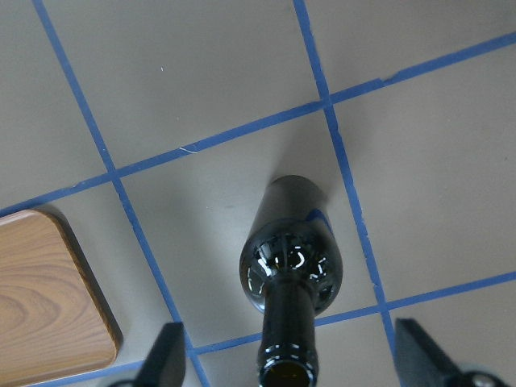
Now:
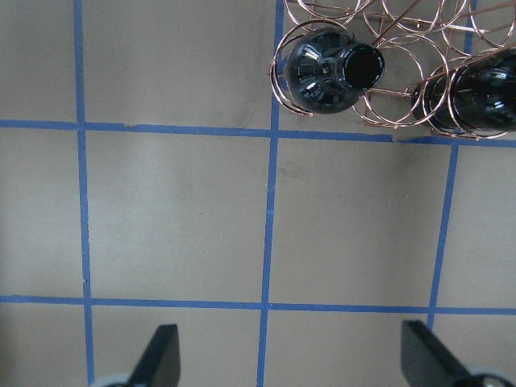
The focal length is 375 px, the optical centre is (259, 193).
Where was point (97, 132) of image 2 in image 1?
[348, 102]
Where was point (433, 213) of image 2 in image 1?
out of view
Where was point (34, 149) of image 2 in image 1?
[277, 151]
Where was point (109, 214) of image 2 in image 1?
[386, 198]
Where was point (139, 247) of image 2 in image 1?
[432, 225]
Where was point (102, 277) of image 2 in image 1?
[395, 275]
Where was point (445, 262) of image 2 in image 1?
out of view
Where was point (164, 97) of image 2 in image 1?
[424, 22]
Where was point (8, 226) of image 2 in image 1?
hidden
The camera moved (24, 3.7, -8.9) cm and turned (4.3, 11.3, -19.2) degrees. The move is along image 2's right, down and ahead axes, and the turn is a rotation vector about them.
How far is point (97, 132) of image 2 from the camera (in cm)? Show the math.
Same point in image 1: (348, 102)
Lens distortion: small
Without the rotation = (348, 102) rotated by (-4.3, -11.3, 19.2) degrees = (292, 154)
Shift in x = 292 - 97 = 195 px
Pixels from centre = 292 - 259 = 33 px
Depth = (focal length × move right - pixels from centre × move ahead) / shift = (375 × 24 - 33 × (-8.9)) / 195 = (9000 - (-293.7)) / 195 = 9293.7 / 195 = 47.7 cm
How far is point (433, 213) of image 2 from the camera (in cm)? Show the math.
Same point in image 1: out of view, so can't triangulate
Estimated depth ≈ 50.6 cm
